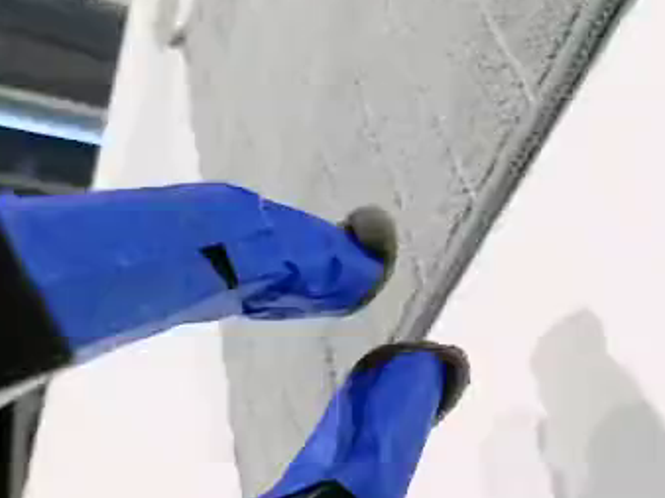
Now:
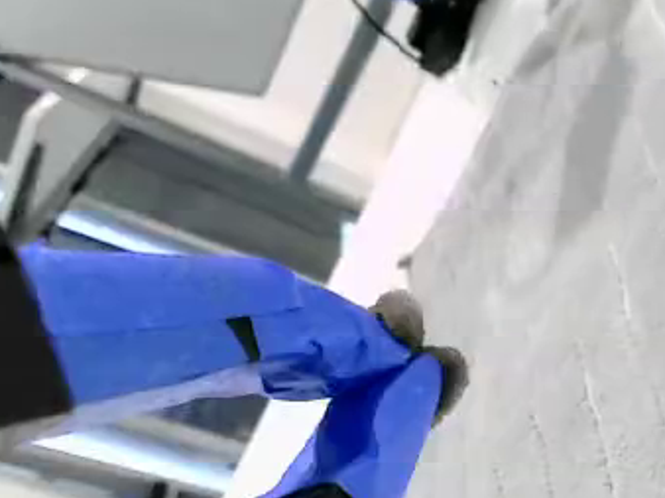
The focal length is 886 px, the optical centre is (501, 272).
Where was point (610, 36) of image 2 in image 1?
out of view
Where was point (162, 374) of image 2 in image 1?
on the gripper
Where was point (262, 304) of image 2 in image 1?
on the gripper
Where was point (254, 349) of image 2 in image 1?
on the gripper
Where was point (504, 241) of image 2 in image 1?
out of view
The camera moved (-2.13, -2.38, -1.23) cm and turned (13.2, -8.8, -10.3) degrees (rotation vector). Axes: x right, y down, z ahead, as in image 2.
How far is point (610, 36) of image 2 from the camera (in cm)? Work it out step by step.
Match in image 1: out of view, so can't triangulate
Depth by eye ≈ 35.9 cm
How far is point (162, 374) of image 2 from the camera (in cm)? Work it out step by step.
Match in image 1: it moves with the camera, so can't triangulate
Depth by eye ≈ 8.5 cm
